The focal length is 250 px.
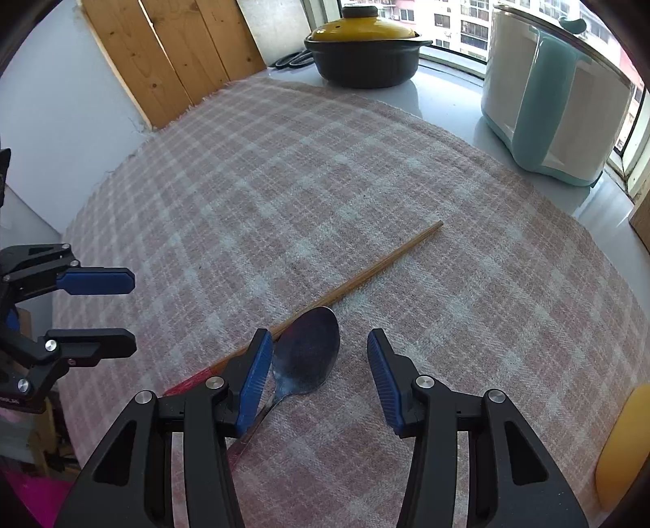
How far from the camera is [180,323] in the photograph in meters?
0.159

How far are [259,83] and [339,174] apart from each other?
1.048 feet

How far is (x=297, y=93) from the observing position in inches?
11.30

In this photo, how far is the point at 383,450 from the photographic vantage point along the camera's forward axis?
0.102m

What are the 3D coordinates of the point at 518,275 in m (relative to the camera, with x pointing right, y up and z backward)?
(0.130, -0.004, -0.127)

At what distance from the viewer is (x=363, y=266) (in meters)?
0.152

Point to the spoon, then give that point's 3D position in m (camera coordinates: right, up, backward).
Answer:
[308,349], at (-0.006, -0.039, -0.121)

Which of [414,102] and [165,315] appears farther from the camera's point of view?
[414,102]

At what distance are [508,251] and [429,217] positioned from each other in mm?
62

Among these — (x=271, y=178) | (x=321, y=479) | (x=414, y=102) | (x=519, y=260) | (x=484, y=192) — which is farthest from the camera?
(x=414, y=102)

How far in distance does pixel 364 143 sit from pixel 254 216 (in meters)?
0.118

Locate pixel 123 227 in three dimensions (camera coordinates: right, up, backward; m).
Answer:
(-0.244, 0.053, -0.235)

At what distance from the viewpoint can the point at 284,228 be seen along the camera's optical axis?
0.581 feet

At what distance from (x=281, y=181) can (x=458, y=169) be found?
151 mm

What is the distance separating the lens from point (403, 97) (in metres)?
0.246

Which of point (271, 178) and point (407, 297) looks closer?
point (407, 297)

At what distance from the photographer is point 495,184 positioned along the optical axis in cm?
16.0

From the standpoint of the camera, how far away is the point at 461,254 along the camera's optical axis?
142mm
